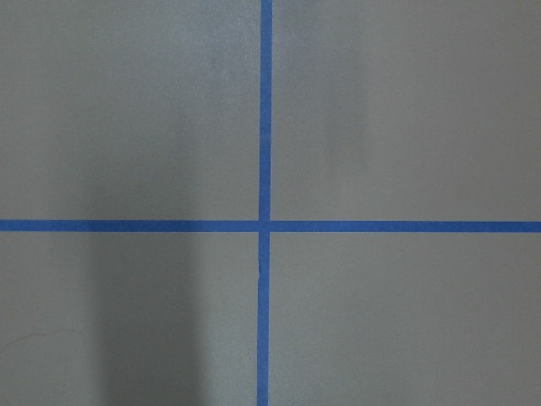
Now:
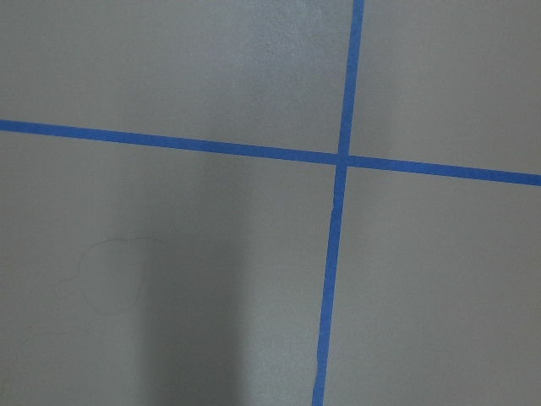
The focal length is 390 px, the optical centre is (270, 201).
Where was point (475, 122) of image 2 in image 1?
[395, 178]
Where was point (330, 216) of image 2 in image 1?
[257, 285]
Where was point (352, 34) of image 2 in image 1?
[266, 94]
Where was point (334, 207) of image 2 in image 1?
[259, 276]
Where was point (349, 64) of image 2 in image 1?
[265, 126]
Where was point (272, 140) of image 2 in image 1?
[190, 211]
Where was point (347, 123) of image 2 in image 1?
[268, 188]
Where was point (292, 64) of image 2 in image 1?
[206, 129]
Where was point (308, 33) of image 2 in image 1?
[221, 95]
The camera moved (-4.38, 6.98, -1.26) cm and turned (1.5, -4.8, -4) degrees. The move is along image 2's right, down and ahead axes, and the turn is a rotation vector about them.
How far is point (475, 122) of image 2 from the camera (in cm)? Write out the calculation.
In image 1: (395, 178)
Lens distortion: small
Corrected for the turn = (395, 178) rotated by (-1.5, 4.8, 4) degrees = (433, 198)
Disparity in y = 198 − 122 = 76 px
Pixels from centre = 198 − 201 = -3 px
Depth = (focal length × move down − pixels from centre × move ahead) / disparity = (390 × 6.98 − (-3) × (-1.26)) / 76 = (2722.2 − 3.78) / 76 = 2718.42 / 76 = 35.8 cm
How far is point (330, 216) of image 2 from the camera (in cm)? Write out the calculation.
In image 1: (257, 285)
Lens distortion: small
Corrected for the turn = (257, 285) rotated by (-1.5, 4.8, 4) degrees = (283, 296)
Disparity in y = 296 − 216 = 80 px
Pixels from centre = 296 − 201 = 95 px
Depth = (focal length × move down − pixels from centre × move ahead) / disparity = (390 × 6.98 − 95 × (-1.26)) / 80 = (2722.2 − (-119.7)) / 80 = 2841.9 / 80 = 35.5 cm
